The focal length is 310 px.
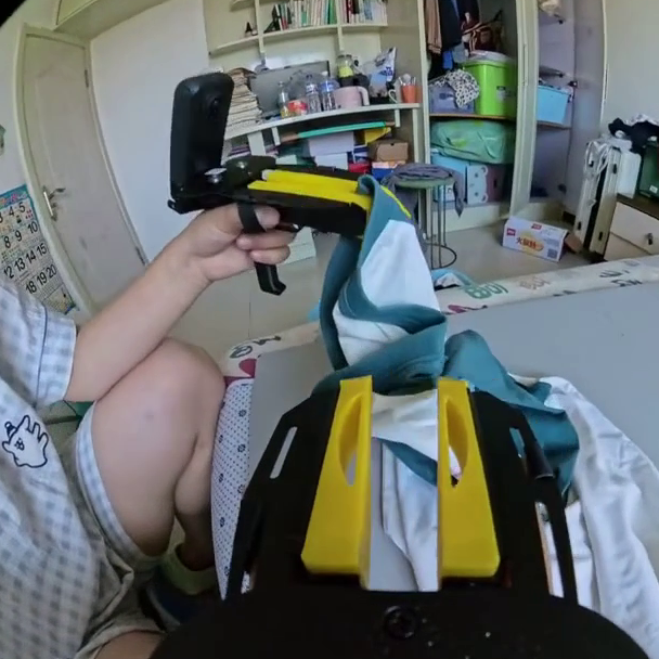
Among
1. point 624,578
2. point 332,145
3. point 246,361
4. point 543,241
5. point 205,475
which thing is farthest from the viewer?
point 332,145

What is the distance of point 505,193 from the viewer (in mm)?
2267

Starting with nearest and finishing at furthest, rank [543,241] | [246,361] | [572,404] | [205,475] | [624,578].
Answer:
[624,578] < [572,404] < [205,475] < [246,361] < [543,241]

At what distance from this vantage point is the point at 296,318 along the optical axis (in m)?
1.752

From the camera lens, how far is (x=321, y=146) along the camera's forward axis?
2.188 meters

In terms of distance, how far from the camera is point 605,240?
142.4 centimetres

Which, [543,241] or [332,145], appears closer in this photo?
[543,241]

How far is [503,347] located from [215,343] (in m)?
1.624

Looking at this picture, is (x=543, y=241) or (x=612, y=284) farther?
(x=543, y=241)

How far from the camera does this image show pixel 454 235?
2212 millimetres

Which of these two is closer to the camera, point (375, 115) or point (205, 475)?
point (205, 475)

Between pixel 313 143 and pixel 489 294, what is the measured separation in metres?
2.113

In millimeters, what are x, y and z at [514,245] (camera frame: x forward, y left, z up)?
(1896, -1249, 648)

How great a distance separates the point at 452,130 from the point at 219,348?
2.160 meters

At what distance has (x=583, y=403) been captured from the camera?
0.991ft

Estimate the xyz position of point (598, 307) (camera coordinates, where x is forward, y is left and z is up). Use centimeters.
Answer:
(46.3, -52.5, 7.2)

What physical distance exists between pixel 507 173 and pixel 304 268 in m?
1.844

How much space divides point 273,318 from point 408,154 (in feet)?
4.955

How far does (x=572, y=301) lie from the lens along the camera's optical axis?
0.493m

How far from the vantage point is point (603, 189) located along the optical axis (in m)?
1.335

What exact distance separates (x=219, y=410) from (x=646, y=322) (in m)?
0.807

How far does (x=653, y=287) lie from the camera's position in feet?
1.652

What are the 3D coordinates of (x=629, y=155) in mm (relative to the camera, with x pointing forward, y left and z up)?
(1114, -1622, 1174)
